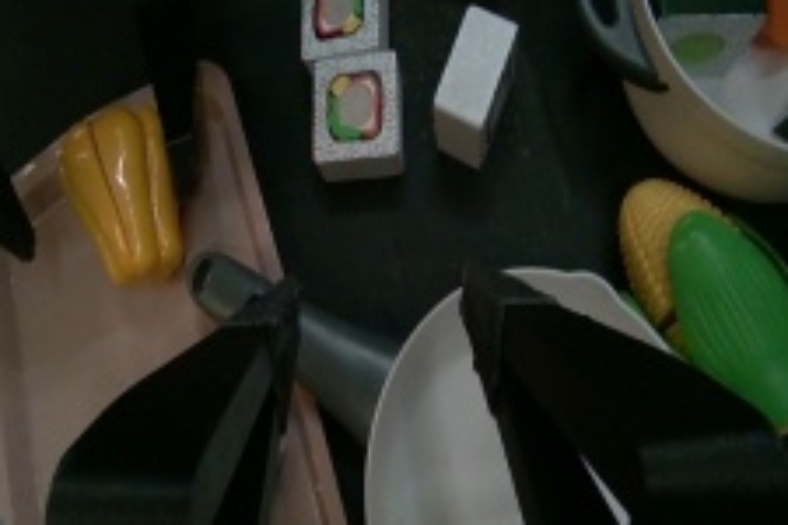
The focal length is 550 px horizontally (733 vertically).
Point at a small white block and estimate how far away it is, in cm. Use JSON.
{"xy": [474, 85], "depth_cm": 21.5}
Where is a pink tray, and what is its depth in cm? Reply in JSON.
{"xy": [61, 341], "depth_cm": 26.9}
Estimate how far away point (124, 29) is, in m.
0.301
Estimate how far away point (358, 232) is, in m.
0.252
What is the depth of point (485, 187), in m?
0.244
